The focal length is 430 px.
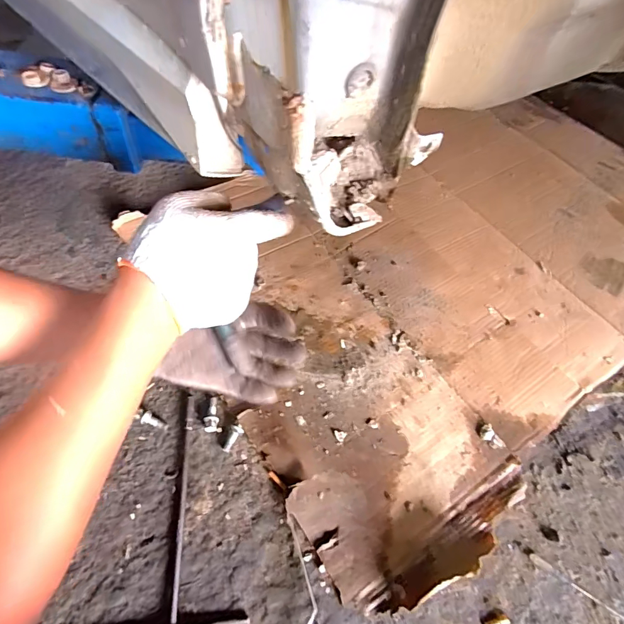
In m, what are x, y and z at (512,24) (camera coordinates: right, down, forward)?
(0.162, -0.232, 0.344)

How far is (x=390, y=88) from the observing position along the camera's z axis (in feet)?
1.083

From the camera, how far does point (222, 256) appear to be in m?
0.344

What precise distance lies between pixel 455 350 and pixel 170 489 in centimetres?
48.5

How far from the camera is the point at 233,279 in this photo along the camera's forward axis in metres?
0.358

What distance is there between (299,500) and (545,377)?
0.433m

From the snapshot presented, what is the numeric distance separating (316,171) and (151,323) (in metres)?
0.161

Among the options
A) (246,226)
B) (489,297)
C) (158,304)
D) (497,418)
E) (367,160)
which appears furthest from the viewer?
(489,297)

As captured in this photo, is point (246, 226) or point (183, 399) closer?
point (246, 226)

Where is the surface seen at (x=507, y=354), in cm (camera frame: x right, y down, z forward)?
(32.2, 7.0, 70.2)

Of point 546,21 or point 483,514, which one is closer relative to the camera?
point 546,21

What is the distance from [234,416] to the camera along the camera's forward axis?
629mm

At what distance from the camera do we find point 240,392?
16.98 inches

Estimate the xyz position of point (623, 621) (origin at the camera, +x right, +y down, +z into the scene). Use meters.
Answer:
(0.396, 0.394, 0.542)

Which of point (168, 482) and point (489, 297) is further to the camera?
point (489, 297)

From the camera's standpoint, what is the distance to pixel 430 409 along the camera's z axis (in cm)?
65.8

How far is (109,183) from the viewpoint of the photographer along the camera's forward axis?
0.901 m

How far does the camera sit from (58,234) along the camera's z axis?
0.829 m

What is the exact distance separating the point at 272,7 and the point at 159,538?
1.955 feet

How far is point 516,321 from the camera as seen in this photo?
0.737 meters

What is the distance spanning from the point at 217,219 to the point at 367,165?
0.147 metres

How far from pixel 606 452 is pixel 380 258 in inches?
18.81

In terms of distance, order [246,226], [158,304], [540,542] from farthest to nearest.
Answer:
1. [540,542]
2. [246,226]
3. [158,304]
